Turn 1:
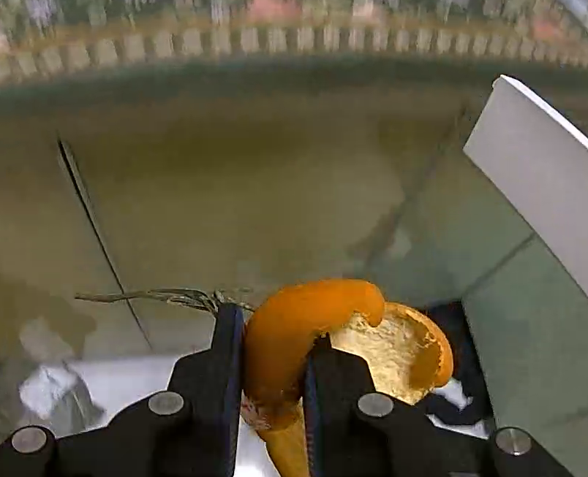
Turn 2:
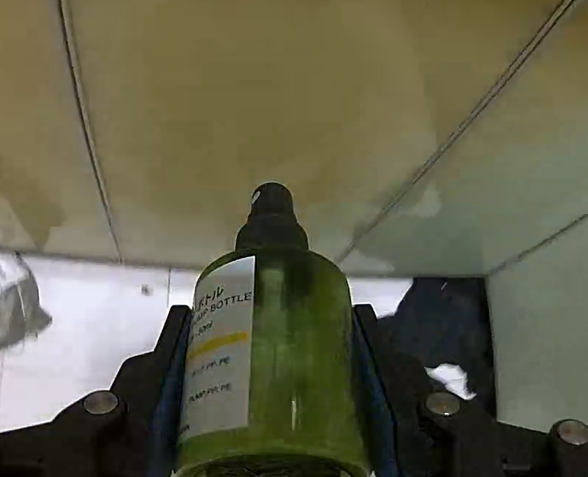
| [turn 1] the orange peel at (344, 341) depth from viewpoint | 4.1in. |
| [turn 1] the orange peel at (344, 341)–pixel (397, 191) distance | 14.2in. |
